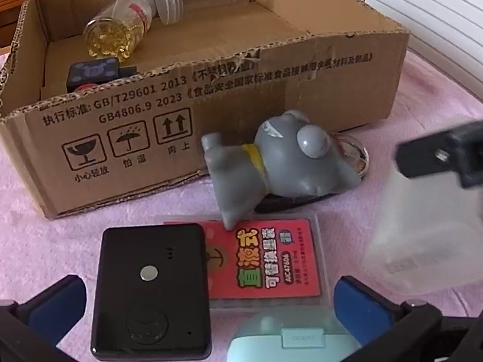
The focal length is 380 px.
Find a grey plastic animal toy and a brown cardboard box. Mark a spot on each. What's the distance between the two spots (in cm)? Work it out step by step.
Grey plastic animal toy: pixel (292, 160), depth ~ 17.6 cm
Brown cardboard box: pixel (307, 46), depth ~ 19.0 cm
Difference in the image plane ~ 6.4 cm
Depth difference = 19.0 - 17.6 = 1.4 cm
Straight-line distance = sqrt(difference in the image plane**2 + depth difference**2) = sqrt(6.4**2 + 1.4**2) = 6.6 cm
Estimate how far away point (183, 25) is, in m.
0.362
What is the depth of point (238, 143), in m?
0.222
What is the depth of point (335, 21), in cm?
28.2
